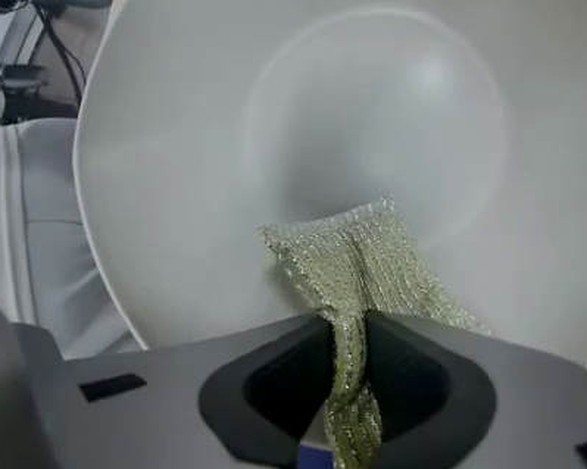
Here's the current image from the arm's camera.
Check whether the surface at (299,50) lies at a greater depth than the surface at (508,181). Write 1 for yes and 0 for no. 1
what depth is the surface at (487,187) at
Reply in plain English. 10.1 cm, roughly.
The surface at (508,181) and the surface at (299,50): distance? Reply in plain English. It comes to 17.0 cm.
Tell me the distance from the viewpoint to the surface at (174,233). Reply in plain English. I'd say 17.7 cm.
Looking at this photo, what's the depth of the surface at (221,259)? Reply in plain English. Around 16.2 cm.
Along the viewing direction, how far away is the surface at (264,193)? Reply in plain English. Somewhere near 14.7 cm.
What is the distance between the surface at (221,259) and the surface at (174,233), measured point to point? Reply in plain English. ~5.0 cm
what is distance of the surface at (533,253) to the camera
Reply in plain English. 9.3 cm from the camera.
